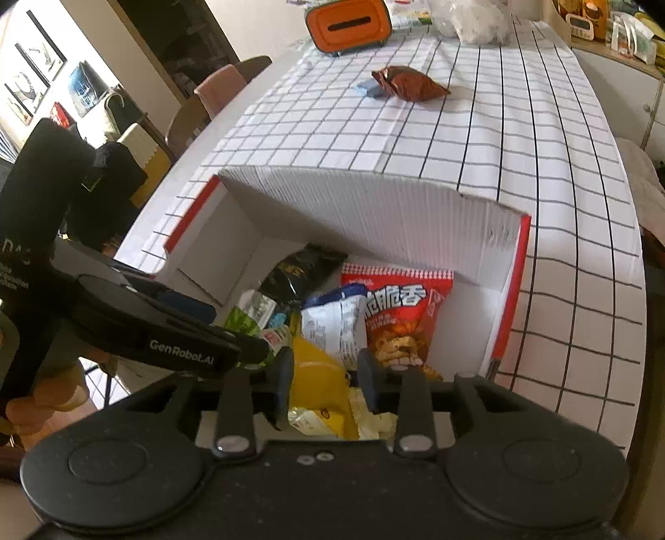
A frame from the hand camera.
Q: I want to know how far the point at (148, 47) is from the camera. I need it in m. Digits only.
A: 1.436
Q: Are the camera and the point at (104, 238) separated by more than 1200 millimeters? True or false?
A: True
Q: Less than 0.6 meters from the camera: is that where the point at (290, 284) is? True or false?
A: True
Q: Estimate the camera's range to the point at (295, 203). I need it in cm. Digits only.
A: 27.8
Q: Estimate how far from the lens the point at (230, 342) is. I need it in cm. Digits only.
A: 15.4
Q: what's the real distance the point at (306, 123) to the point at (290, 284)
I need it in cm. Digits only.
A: 33.3
